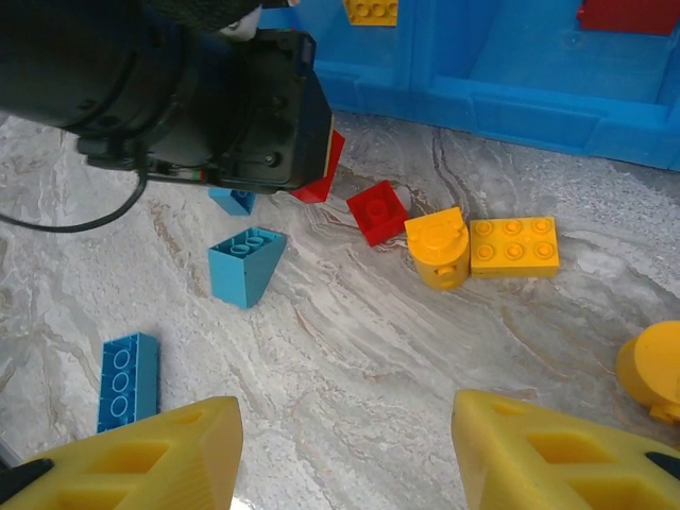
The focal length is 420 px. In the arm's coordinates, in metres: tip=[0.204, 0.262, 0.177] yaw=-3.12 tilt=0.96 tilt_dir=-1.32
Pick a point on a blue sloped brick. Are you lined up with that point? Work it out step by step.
Blue sloped brick: pixel (247, 267)
Going straight down, the gripper lands at: (435, 446)
Error right in the picture: about -0.107 m
Error up in the picture: about 0.110 m
Picture right, in the arm's axes = (cos(yaw), sin(yaw)) = (cos(-3.12), sin(-3.12)) = (-1.000, -0.022)
Picture up, in the arm's axes = (-sin(yaw), cos(yaw)) = (0.022, -1.000)
Move = error right * picture right + error up * picture up = -0.107 * (-1.000, -0.022) + 0.110 * (0.022, -1.000) = (0.109, -0.108) m
New position = tip + move = (0.204, 0.262) + (0.109, -0.108) = (0.313, 0.154) m
Length of the move = sqrt(0.109^2 + (-0.108)^2) = 0.153 m
Lined up (within 0.02 m)? 0.153 >= 0.02, so no
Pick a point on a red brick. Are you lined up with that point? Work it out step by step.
Red brick: pixel (377, 210)
Going straight down, the gripper lands at: (435, 446)
Error right in the picture: about -0.019 m
Error up in the picture: about 0.144 m
Picture right, in the arm's axes = (cos(yaw), sin(yaw)) = (cos(-3.12), sin(-3.12)) = (-1.000, -0.022)
Picture up, in the arm's axes = (-sin(yaw), cos(yaw)) = (0.022, -1.000)
Move = error right * picture right + error up * picture up = -0.019 * (-1.000, -0.022) + 0.144 * (0.022, -1.000) = (0.022, -0.144) m
New position = tip + move = (0.204, 0.262) + (0.022, -0.144) = (0.226, 0.118) m
Length of the move = sqrt(0.022^2 + (-0.144)^2) = 0.146 m
Lined up (within 0.02 m)? 0.146 >= 0.02, so no
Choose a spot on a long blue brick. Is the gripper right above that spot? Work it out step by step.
Long blue brick: pixel (129, 380)
Going straight down, the gripper lands at: (435, 446)
Error right in the picture: about -0.197 m
Error up in the picture: about 0.043 m
Picture right, in the arm's axes = (cos(yaw), sin(yaw)) = (cos(-3.12), sin(-3.12)) = (-1.000, -0.022)
Picture up, in the arm's axes = (-sin(yaw), cos(yaw)) = (0.022, -1.000)
Move = error right * picture right + error up * picture up = -0.197 * (-1.000, -0.022) + 0.043 * (0.022, -1.000) = (0.198, -0.039) m
New position = tip + move = (0.204, 0.262) + (0.198, -0.039) = (0.402, 0.223) m
Length of the move = sqrt(0.198^2 + (-0.039)^2) = 0.202 m
Lined up (within 0.02 m)? 0.202 >= 0.02, so no
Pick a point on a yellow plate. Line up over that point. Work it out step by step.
Yellow plate: pixel (515, 248)
Going straight down, the gripper lands at: (435, 446)
Error right in the picture: about 0.060 m
Error up in the picture: about 0.102 m
Picture right, in the arm's axes = (cos(yaw), sin(yaw)) = (cos(-3.12), sin(-3.12)) = (-1.000, -0.022)
Picture up, in the arm's axes = (-sin(yaw), cos(yaw)) = (0.022, -1.000)
Move = error right * picture right + error up * picture up = 0.060 * (-1.000, -0.022) + 0.102 * (0.022, -1.000) = (-0.058, -0.103) m
New position = tip + move = (0.204, 0.262) + (-0.058, -0.103) = (0.146, 0.159) m
Length of the move = sqrt((-0.058)^2 + (-0.103)^2) = 0.118 m
Lined up already (within 0.02 m)? 0.118 >= 0.02, so no
